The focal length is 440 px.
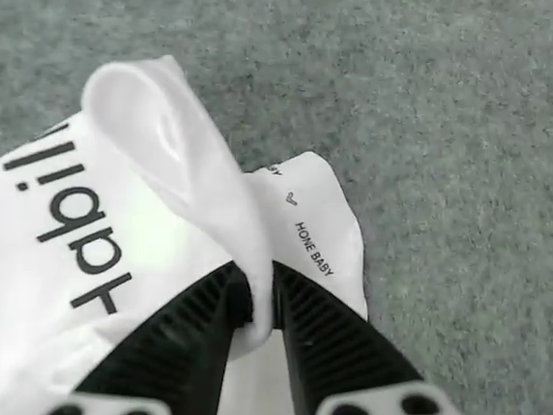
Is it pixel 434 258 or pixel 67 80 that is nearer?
pixel 67 80

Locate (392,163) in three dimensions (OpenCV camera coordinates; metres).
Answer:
(0.059, -0.022, 0.221)

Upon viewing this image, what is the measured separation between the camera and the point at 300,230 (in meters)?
0.187

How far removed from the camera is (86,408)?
74mm

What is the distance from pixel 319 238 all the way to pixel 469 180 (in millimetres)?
98

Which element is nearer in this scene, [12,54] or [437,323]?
[12,54]

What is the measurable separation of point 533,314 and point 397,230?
0.281 feet

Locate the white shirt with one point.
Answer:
(94,228)

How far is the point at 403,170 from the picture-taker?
222 millimetres

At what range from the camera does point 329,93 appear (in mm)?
218

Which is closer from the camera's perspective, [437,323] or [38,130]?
[38,130]

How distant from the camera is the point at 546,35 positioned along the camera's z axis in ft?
0.913

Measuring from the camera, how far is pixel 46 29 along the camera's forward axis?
7.12 inches

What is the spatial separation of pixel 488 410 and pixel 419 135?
0.135m

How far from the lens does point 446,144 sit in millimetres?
234

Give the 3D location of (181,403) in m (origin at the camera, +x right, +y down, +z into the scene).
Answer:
(-0.017, 0.035, 0.079)

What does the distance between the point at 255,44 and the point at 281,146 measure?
5.2cm

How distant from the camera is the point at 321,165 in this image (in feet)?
0.653
